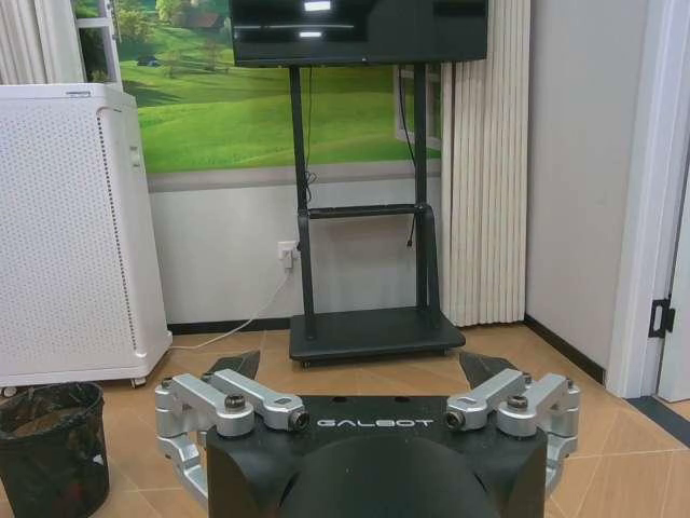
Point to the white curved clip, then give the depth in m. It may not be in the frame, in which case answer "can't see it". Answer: can't see it
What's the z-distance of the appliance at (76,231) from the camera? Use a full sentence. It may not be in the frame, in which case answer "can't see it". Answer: The distance from the camera to the appliance at (76,231) is 1.37 m.
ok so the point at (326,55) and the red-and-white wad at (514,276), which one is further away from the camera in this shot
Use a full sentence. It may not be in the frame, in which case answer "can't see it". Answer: can't see it
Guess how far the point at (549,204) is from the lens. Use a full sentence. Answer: The point at (549,204) sits 1.69 m from the camera.
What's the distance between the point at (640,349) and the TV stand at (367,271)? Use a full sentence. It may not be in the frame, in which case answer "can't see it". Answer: The actual distance between the point at (640,349) and the TV stand at (367,271) is close to 1.09 m.
